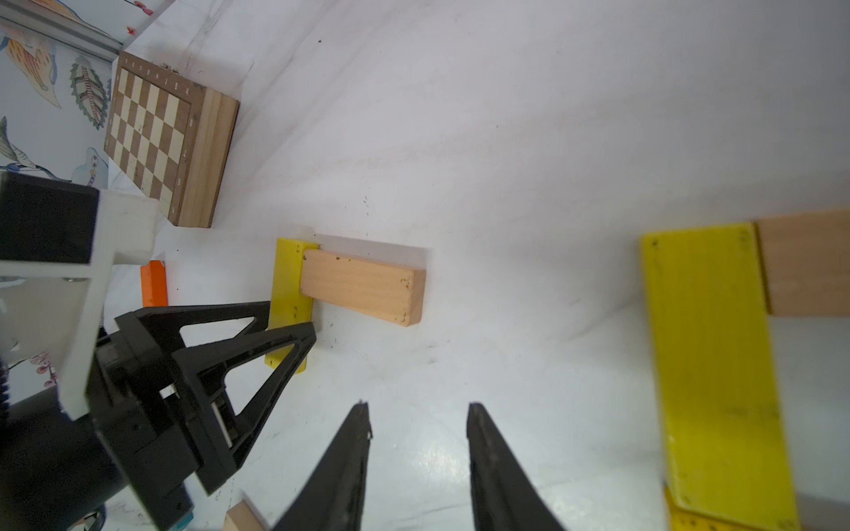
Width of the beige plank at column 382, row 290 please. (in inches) 1.1 in
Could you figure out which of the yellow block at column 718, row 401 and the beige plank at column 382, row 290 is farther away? the beige plank
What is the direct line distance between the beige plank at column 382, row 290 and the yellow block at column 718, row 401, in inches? 5.5 in
